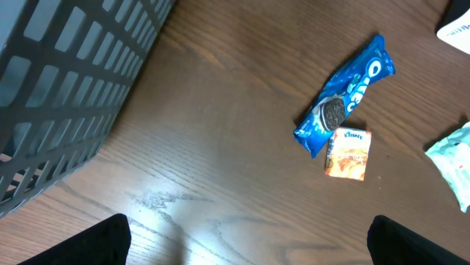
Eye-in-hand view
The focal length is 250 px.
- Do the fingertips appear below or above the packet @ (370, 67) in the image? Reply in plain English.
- The fingertips appear below the packet @ (370, 67) in the image.
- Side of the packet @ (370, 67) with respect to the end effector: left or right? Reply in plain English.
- The lateral correction needed for the packet @ (370, 67) is to the right.
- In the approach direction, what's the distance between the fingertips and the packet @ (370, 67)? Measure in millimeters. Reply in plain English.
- Along the gripper's pointing direction, the packet @ (370, 67) lies ahead of the fingertips by 277 mm.
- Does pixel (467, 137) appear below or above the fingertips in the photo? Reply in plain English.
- In the photo, pixel (467, 137) is above the fingertips.
